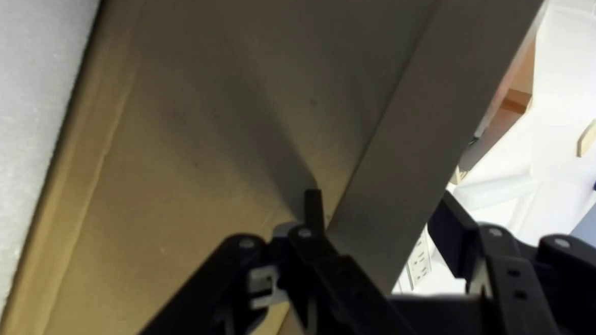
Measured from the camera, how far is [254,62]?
15.7cm

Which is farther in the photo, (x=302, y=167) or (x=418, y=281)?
(x=418, y=281)

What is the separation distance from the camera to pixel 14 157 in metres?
0.166

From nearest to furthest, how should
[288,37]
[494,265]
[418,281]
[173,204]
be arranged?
1. [494,265]
2. [288,37]
3. [173,204]
4. [418,281]

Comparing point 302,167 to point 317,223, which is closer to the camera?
point 317,223

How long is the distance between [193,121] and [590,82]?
0.744 meters

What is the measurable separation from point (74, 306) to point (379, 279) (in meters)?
0.161

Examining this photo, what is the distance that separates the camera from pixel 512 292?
87 mm

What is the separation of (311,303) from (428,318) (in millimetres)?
32

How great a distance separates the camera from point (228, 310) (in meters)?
0.096

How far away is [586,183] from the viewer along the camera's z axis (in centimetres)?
92.6

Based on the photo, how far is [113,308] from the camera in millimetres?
195

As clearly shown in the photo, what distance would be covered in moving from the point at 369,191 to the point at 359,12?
0.072 m

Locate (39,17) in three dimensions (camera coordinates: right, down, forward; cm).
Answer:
(-9.9, -5.7, 14.6)

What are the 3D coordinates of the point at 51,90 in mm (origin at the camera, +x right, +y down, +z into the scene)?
(-105, -33, 162)

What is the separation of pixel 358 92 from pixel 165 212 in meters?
0.104

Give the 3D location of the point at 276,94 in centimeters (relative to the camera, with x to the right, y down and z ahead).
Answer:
(-0.9, -3.1, 16.0)

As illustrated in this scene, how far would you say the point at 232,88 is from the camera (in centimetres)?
16.0

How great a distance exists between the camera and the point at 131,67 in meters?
0.164

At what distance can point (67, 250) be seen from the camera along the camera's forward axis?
7.50 inches

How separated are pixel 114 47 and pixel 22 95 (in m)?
0.041

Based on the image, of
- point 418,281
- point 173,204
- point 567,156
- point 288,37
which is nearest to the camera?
point 288,37
